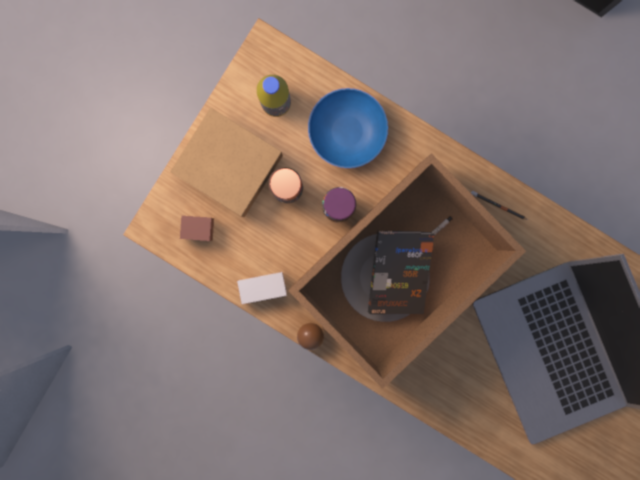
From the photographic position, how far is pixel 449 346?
174.3cm

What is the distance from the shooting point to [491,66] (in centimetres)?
266.0

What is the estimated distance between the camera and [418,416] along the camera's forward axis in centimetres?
174.2

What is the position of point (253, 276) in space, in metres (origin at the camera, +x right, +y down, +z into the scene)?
(-0.141, 0.077, 1.744)

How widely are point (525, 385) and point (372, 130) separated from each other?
2.050 feet

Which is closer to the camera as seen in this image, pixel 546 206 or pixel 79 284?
pixel 546 206

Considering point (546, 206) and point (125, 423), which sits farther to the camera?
point (125, 423)

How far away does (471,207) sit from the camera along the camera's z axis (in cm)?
159.8

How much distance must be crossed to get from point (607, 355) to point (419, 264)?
0.443 m

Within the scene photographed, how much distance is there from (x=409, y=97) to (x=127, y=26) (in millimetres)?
938

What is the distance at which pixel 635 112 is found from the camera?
8.726 feet

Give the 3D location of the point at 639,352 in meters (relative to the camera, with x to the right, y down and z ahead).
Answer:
(0.622, 0.219, 1.605)

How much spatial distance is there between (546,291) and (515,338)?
0.118m

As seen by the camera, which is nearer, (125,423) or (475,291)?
(475,291)

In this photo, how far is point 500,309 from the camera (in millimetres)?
1732

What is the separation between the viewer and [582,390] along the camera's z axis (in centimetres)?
173.0

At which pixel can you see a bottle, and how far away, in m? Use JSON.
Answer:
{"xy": [273, 95], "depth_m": 1.585}

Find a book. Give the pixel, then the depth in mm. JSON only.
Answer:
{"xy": [400, 272], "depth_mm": 1677}

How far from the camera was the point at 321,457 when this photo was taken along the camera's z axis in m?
2.651
